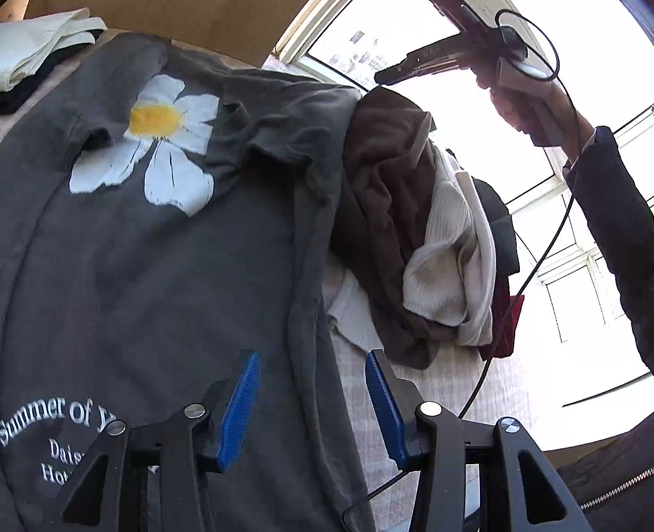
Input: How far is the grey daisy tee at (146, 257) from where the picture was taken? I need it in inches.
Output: 5.9 in.
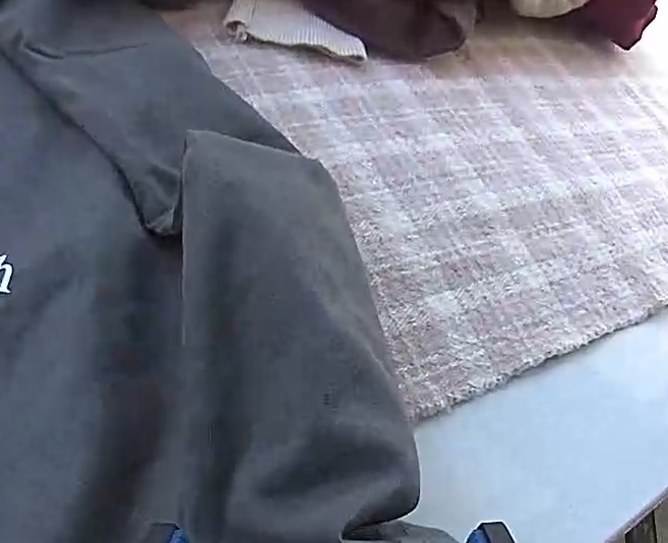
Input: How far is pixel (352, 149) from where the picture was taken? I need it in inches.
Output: 10.2 in.
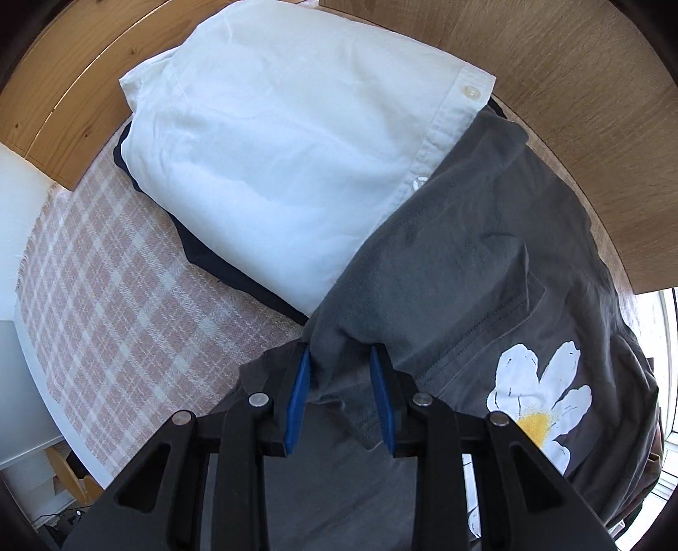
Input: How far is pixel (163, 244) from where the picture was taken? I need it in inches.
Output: 6.0 in.
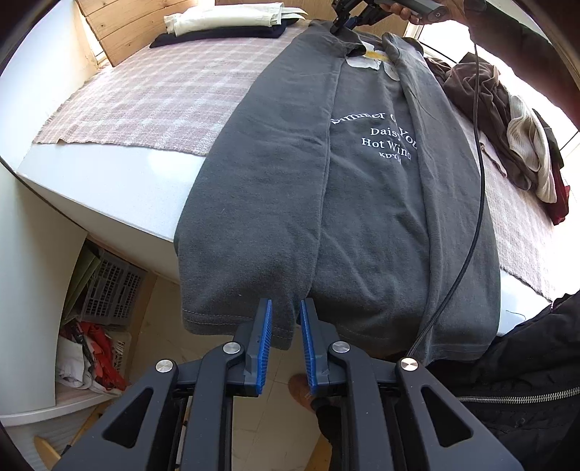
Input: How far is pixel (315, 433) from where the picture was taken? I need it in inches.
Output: 28.5 in.
